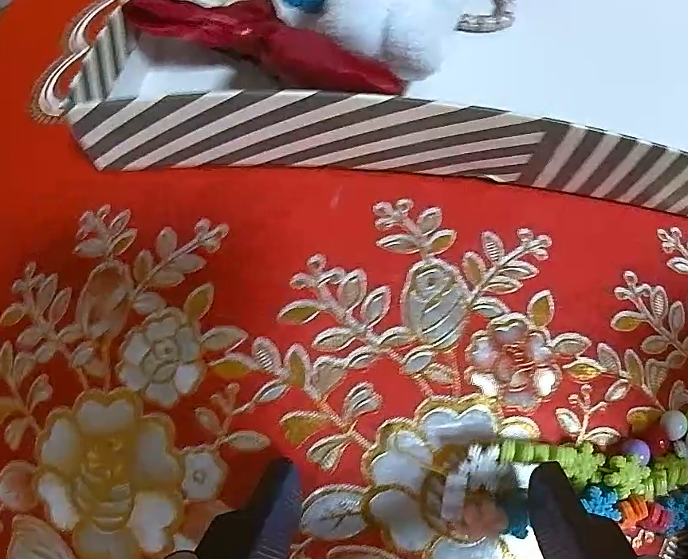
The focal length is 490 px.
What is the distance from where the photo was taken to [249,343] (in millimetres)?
138

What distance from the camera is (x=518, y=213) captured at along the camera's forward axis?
155 millimetres

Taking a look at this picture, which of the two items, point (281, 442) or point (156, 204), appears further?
point (156, 204)

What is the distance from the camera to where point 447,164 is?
15.1cm

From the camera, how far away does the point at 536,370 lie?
0.438 ft

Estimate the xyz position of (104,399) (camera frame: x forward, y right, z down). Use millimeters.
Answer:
(132, -73, 33)

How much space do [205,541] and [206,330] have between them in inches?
2.68

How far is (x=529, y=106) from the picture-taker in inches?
6.77

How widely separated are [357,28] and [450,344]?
10.1cm

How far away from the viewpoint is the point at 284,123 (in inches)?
5.42

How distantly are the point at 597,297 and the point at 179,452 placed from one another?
136 mm

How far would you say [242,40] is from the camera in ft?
0.53

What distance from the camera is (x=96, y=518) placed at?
0.12 m

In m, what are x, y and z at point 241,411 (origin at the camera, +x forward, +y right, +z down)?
(0.130, -0.029, 0.035)

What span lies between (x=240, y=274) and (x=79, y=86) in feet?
0.28

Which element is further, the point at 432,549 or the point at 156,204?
the point at 156,204

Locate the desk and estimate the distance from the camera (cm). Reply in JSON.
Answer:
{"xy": [117, 249], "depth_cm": 15.1}

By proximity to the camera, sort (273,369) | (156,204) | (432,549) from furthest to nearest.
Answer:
(156,204), (273,369), (432,549)
